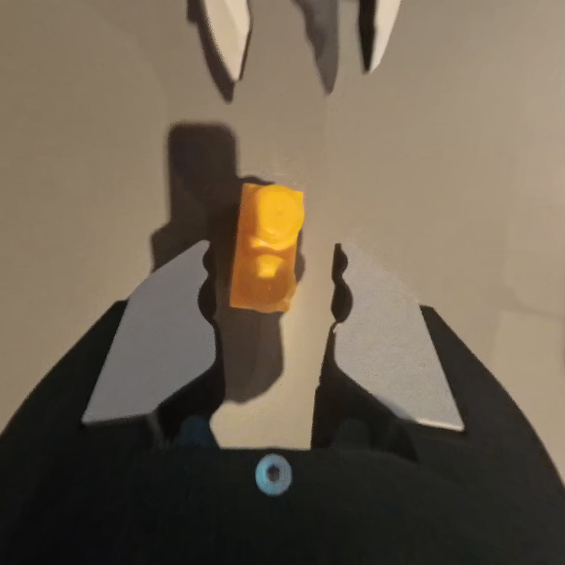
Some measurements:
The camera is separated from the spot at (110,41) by 7.5 inches.
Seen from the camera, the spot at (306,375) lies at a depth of 9.8 inches.
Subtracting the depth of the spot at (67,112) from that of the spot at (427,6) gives 1.4 inches.
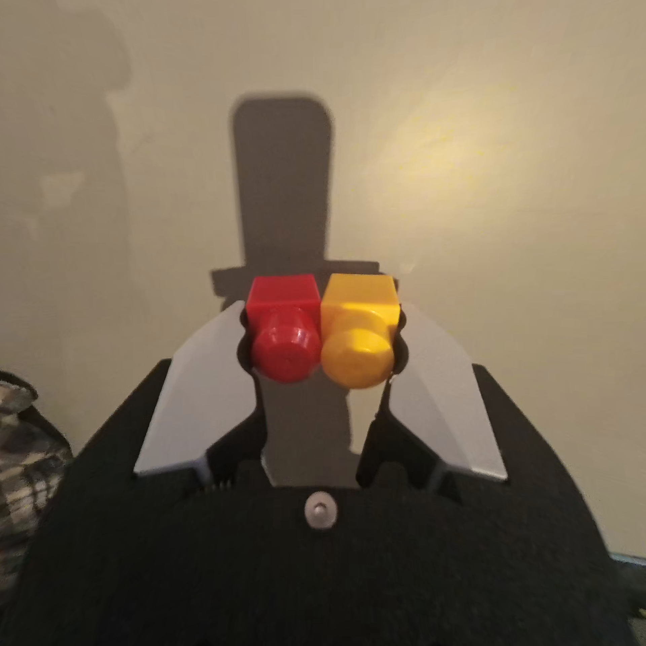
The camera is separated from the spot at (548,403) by 7.6 inches.
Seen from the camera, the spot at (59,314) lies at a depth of 8.2 inches.
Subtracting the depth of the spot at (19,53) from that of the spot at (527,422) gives -2.3 inches.
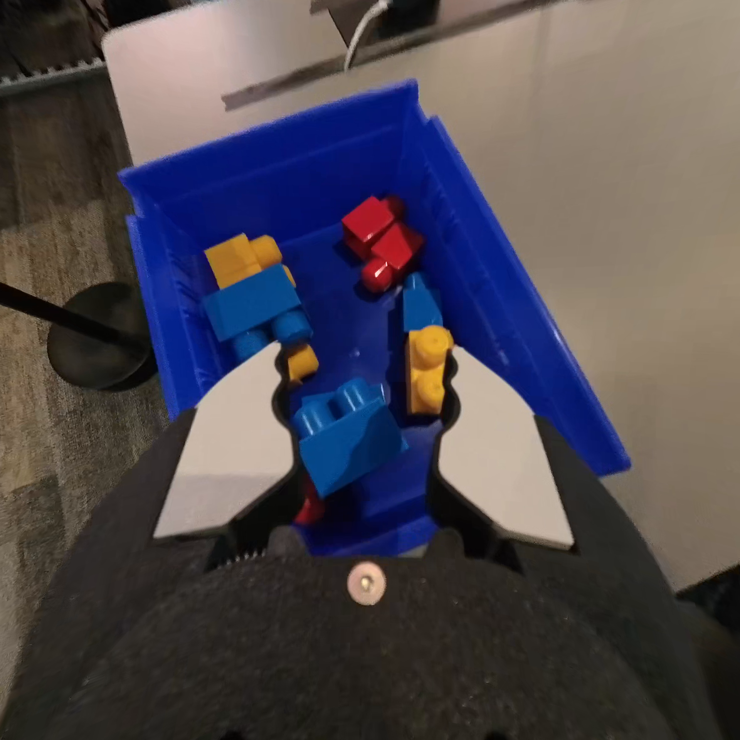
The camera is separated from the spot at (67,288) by 44.5 inches.
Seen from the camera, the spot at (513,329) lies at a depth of 7.9 inches.
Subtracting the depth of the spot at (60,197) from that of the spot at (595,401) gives -41.7 inches.
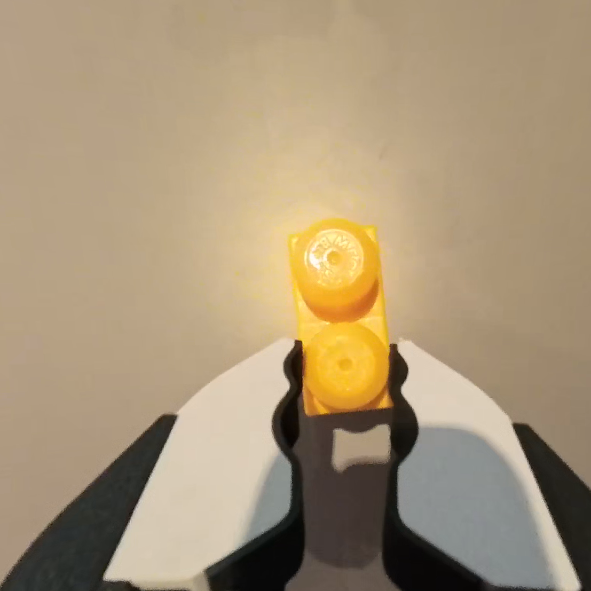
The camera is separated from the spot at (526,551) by 2.2 inches.
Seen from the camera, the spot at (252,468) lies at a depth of 3.0 inches.
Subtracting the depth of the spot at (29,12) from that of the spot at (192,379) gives -1.5 inches.
